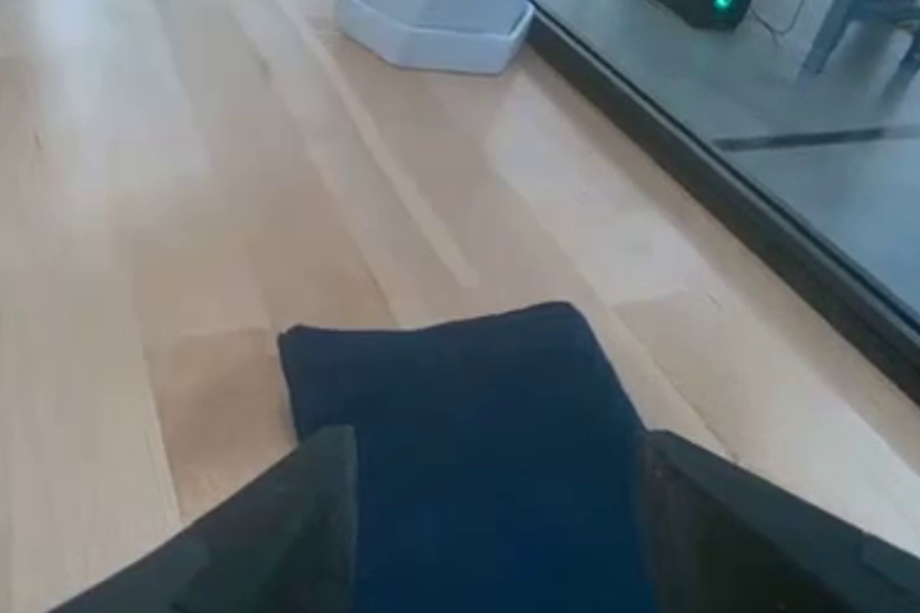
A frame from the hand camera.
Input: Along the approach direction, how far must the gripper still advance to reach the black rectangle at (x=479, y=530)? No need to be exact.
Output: Roughly 10cm ahead of the tips.
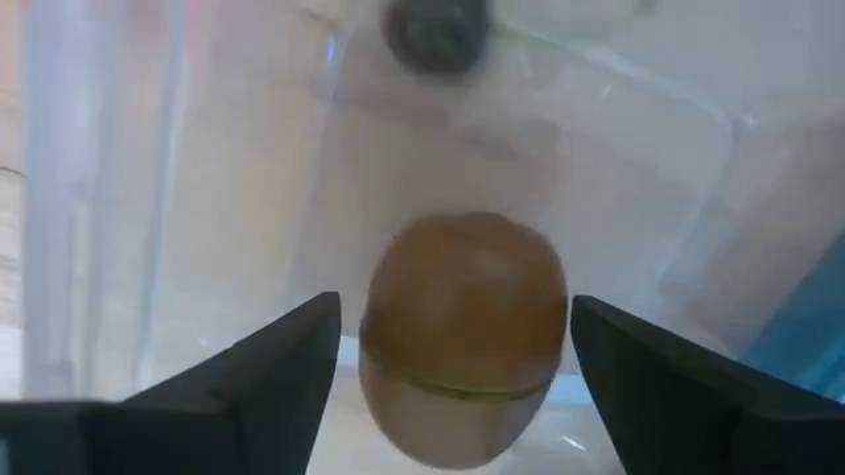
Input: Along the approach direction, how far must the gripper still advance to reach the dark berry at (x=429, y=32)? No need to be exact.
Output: Roughly 3cm ahead of the tips.
